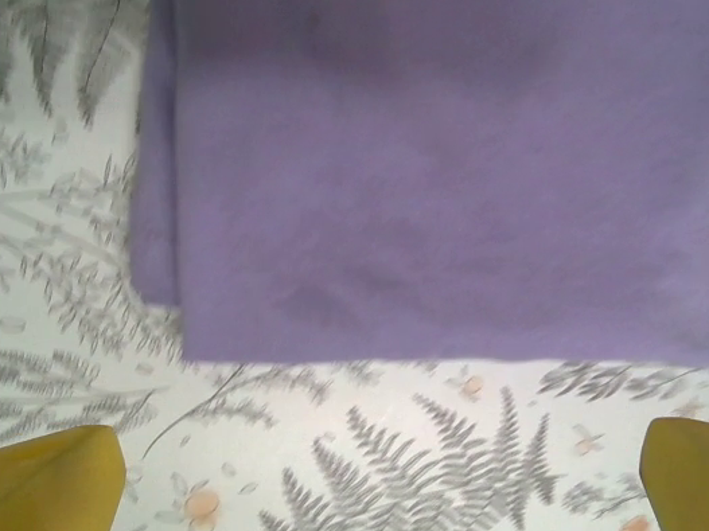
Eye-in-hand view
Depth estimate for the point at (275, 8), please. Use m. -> approximately 0.184 m
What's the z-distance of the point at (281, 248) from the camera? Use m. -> approximately 0.203 m
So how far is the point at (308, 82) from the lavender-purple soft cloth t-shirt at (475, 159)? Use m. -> approximately 0.072 m
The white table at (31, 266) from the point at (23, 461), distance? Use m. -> approximately 0.129 m
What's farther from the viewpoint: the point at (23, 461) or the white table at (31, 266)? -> the white table at (31, 266)
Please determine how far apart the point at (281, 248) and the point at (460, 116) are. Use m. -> approximately 0.087 m
